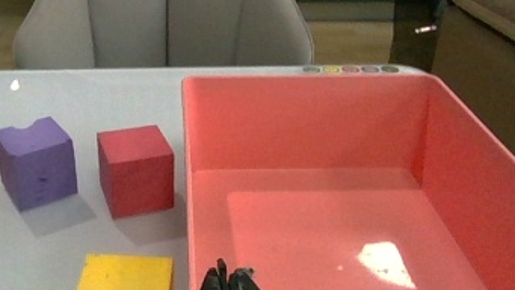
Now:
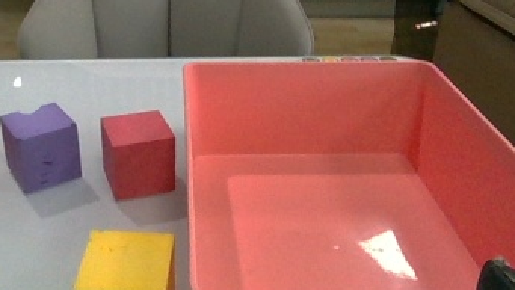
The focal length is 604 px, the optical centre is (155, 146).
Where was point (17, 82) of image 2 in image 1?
[12, 93]
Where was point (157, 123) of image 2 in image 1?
[155, 138]
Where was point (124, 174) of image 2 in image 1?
[121, 191]
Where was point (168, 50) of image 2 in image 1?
[166, 58]
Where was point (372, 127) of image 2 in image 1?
[375, 142]
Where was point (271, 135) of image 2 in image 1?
[271, 149]
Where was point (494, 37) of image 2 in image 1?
[495, 42]
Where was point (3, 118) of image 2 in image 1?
out of view
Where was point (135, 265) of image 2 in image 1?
out of view
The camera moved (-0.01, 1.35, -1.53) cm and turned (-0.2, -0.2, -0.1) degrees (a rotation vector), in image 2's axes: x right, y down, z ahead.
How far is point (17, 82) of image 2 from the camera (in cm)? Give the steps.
In image 1: (12, 93)
Lens distortion: small
Without the rotation = (12, 93) rotated by (0.2, 0.2, 0.1) degrees = (14, 91)
Disparity in y = 91 - 82 = 9 px, too small to triangulate
Depth by eye: about 81.6 cm
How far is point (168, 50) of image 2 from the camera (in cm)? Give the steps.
In image 1: (166, 58)
Lens distortion: small
Without the rotation = (166, 58) rotated by (0.2, 0.2, 0.1) degrees = (168, 56)
Disparity in y = 56 - 50 = 6 px, too small to triangulate
Depth by eye: about 109.0 cm
